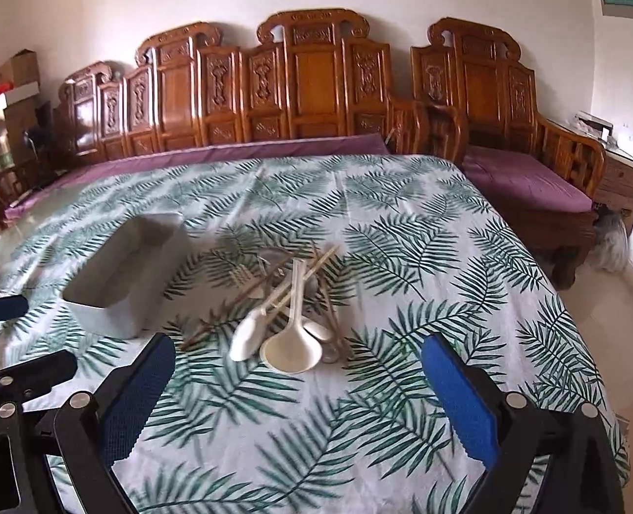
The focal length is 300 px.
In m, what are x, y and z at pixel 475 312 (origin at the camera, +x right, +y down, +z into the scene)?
(0.189, 0.065, 0.320)

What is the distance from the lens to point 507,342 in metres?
0.280

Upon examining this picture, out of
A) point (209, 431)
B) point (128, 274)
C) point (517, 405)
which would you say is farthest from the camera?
point (128, 274)

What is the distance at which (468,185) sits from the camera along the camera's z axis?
1.989 ft

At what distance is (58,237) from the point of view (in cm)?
50.1

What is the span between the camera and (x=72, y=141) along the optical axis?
1.367 meters

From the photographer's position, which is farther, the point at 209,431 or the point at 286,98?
the point at 286,98

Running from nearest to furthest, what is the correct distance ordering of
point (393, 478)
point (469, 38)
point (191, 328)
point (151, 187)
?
point (393, 478), point (191, 328), point (151, 187), point (469, 38)

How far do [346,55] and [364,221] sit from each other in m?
1.078

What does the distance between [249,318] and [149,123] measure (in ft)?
4.951

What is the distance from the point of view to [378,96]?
122.0cm

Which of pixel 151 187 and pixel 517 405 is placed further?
pixel 151 187

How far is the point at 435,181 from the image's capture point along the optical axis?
2.038 ft

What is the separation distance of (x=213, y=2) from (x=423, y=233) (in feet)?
4.978

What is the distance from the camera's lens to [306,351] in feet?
0.930

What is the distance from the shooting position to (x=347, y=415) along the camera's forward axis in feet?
0.771

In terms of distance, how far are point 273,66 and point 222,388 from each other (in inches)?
54.37

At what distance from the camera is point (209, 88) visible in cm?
124.2

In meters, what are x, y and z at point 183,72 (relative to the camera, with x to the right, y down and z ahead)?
(-0.655, -0.929, 1.208)

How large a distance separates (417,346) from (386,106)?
1.235 m

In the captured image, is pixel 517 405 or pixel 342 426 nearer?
pixel 517 405

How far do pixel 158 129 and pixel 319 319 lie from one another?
1494 millimetres

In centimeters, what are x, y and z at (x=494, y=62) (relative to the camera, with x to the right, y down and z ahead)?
(89.1, -94.4, 106.2)
